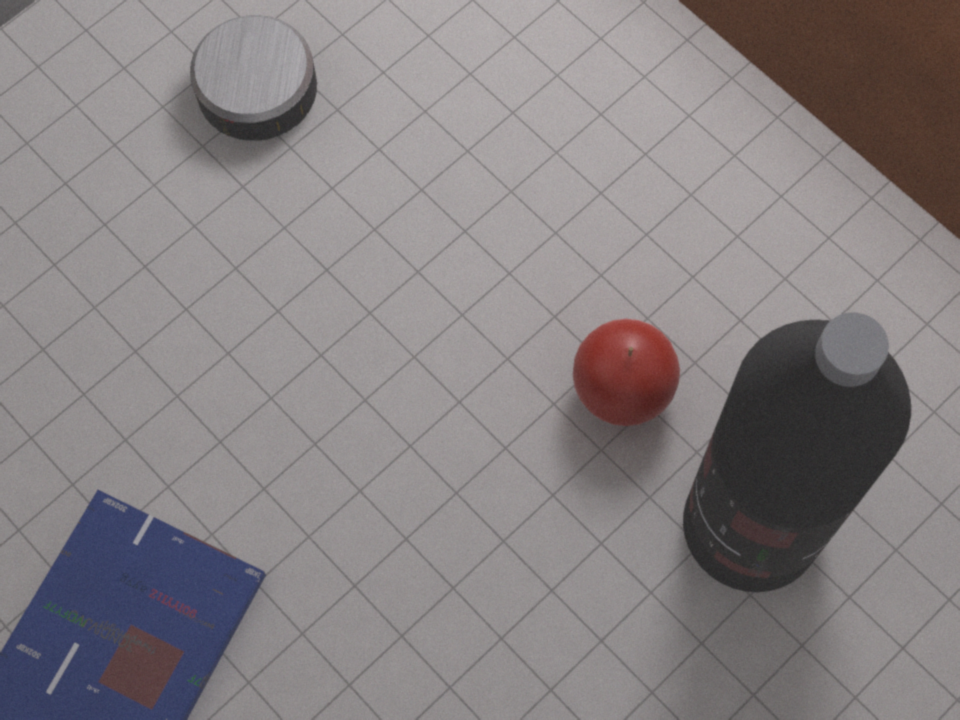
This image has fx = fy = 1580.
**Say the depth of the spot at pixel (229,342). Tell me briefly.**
About 41.2 inches.

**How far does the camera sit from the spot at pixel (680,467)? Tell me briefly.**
The camera is 39.9 inches from the spot at pixel (680,467).

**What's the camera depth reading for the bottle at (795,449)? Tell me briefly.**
Approximately 29.7 inches.

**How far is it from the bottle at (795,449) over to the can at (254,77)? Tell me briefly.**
About 19.8 inches, straight-line.

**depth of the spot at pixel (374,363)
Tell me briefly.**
41.0 inches, roughly.

